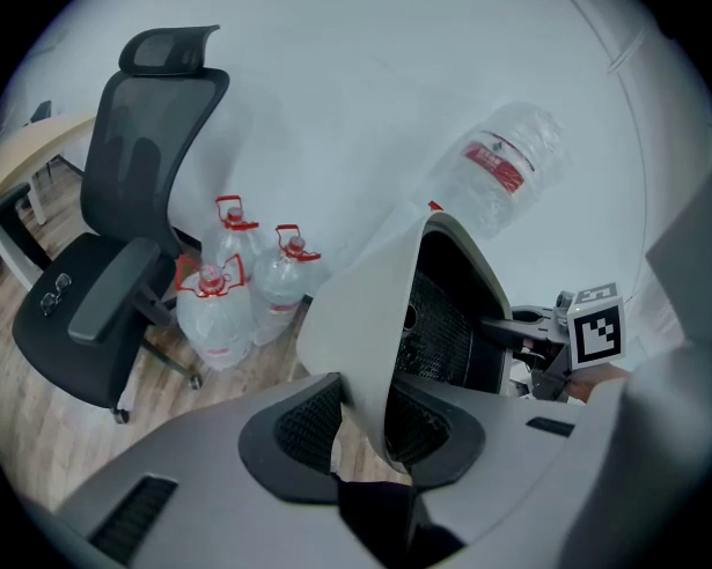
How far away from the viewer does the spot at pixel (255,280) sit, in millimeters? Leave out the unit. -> 697
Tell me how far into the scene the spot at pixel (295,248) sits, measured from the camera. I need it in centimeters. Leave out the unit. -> 64.3
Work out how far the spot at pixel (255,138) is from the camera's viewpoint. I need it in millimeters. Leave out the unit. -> 500
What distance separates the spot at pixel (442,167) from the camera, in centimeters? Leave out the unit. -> 45.8
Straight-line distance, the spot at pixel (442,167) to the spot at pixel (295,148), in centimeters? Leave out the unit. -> 51.8
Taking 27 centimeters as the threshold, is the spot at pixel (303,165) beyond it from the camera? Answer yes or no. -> yes
